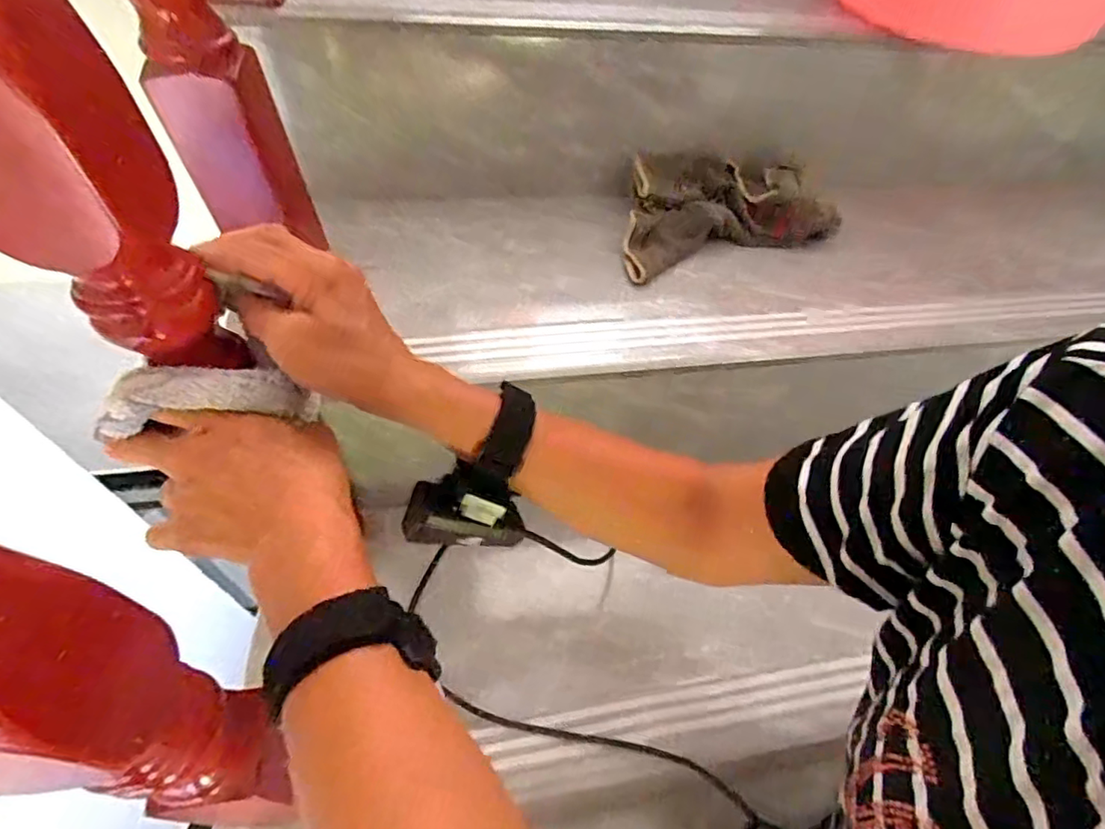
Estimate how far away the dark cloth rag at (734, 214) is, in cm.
62.3
